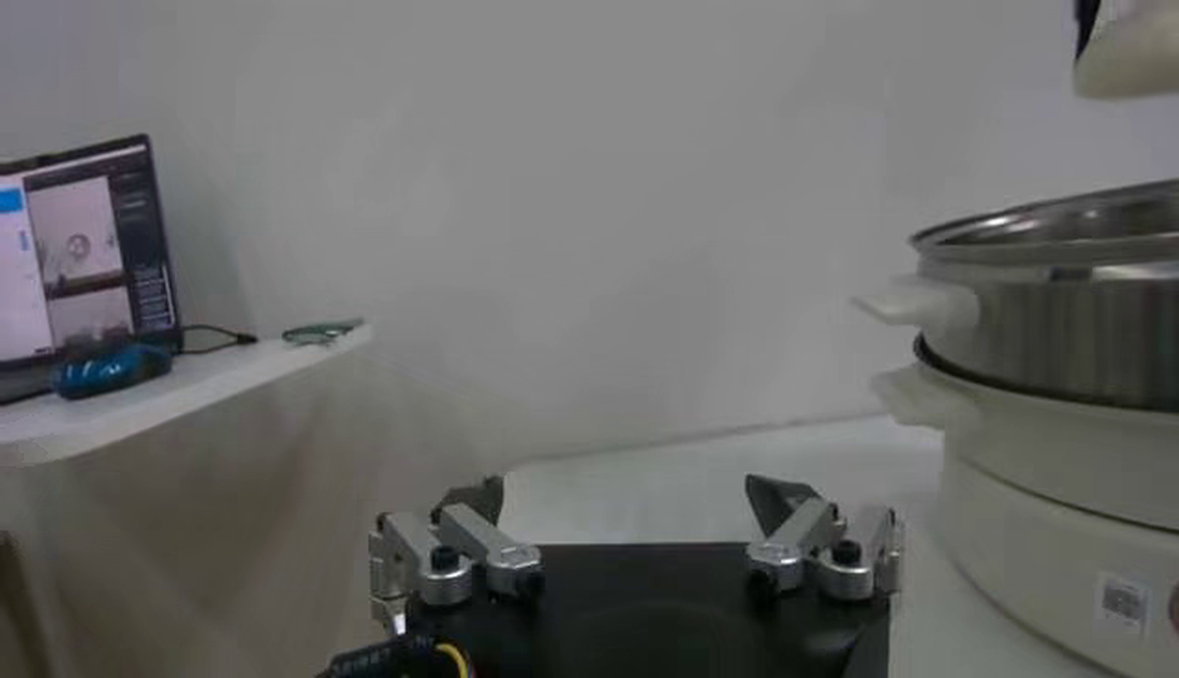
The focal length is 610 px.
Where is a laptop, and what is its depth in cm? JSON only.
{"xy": [87, 288], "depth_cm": 70.2}
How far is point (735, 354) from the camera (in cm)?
69.9
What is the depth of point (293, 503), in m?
0.81
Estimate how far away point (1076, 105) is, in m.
0.60
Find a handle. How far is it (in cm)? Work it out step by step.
Position in the image: (923, 303)
Edges: (866, 293), (979, 317)
Apparent size = √((979 - 866)² + (317 - 293)²) = 116 px
Physical size ≈ 6.5 cm
Depth = focal length × physical size / apparent size = 610 × 6.5 / 116 = 34.2 cm
